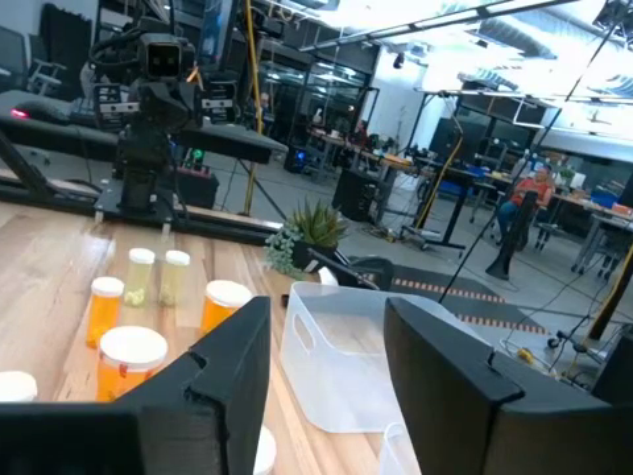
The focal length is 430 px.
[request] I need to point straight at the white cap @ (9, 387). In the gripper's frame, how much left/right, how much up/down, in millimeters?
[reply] 170 millimeters to the left; 105 millimeters down
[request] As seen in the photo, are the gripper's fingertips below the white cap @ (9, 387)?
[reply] no
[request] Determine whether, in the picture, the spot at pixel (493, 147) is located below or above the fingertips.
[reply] above
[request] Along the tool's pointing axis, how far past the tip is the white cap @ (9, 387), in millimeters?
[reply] 98 millimeters
